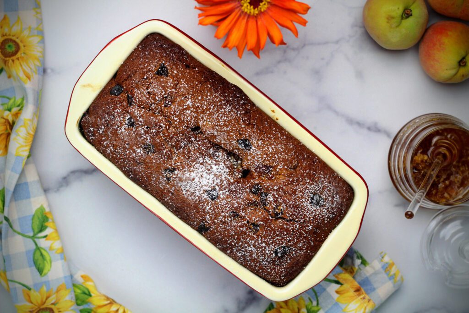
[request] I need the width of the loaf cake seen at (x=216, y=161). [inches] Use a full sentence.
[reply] Side to side, the width of the loaf cake seen at (x=216, y=161) is about 4.8 in.
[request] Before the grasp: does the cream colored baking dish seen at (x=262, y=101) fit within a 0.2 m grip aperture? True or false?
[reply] true
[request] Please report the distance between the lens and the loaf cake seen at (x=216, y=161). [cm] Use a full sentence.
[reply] The depth of the loaf cake seen at (x=216, y=161) is 57.4 cm.
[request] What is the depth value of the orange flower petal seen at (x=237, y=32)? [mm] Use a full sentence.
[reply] The orange flower petal seen at (x=237, y=32) sits 572 mm from the camera.
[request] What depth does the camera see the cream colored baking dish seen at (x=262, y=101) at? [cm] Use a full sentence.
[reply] Measured from the camera, the cream colored baking dish seen at (x=262, y=101) is 57.4 cm away.
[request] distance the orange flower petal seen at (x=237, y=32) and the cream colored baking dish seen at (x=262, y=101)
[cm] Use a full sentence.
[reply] The cream colored baking dish seen at (x=262, y=101) lies at a distance from the orange flower petal seen at (x=237, y=32) of about 6.7 cm.
